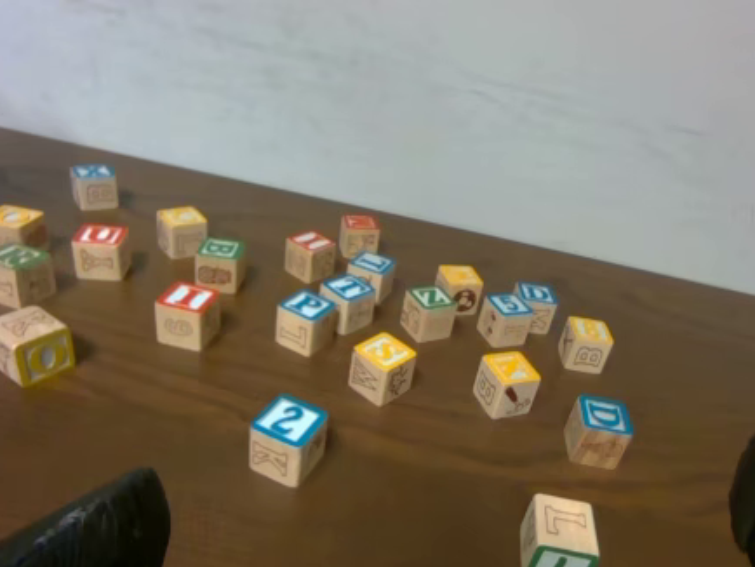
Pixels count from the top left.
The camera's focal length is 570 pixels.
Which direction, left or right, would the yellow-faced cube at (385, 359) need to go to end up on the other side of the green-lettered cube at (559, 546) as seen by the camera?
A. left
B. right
B. right
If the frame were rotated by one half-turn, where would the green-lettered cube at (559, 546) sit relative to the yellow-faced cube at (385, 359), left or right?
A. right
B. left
B. left
